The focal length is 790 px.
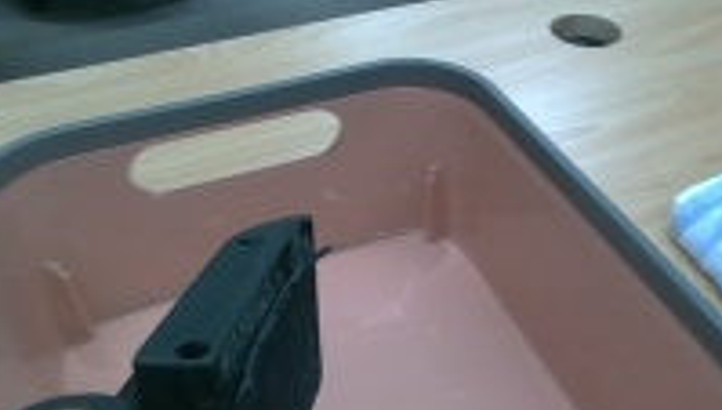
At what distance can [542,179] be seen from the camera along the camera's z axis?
0.909 ft

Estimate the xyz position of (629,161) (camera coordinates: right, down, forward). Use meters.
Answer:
(0.145, -0.024, 0.413)

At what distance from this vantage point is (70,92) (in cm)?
49.0

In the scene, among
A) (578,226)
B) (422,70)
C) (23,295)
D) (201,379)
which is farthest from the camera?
(422,70)

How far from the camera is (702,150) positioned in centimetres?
41.8

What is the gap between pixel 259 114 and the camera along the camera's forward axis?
314 mm

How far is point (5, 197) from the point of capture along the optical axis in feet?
0.934

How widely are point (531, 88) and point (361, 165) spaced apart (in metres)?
0.176

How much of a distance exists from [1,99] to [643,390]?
15.92 inches

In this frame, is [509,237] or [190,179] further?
[190,179]

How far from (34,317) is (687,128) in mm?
344

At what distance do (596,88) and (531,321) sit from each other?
0.711 feet

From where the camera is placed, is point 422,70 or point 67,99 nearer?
point 422,70

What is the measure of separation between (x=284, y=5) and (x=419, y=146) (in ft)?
5.293

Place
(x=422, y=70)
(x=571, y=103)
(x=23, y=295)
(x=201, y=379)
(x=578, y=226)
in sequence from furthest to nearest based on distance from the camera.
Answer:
(x=571, y=103)
(x=422, y=70)
(x=23, y=295)
(x=578, y=226)
(x=201, y=379)

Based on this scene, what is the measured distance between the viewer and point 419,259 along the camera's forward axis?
1.168ft

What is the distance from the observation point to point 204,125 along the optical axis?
310mm

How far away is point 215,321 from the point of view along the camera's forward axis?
76mm

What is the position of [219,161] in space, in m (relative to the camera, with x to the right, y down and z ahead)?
(-0.073, -0.023, 0.428)

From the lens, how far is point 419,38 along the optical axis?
530mm

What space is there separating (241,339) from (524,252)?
0.777 ft

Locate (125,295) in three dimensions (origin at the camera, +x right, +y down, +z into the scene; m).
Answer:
(-0.095, 0.037, 0.334)

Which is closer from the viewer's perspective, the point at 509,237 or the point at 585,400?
the point at 585,400
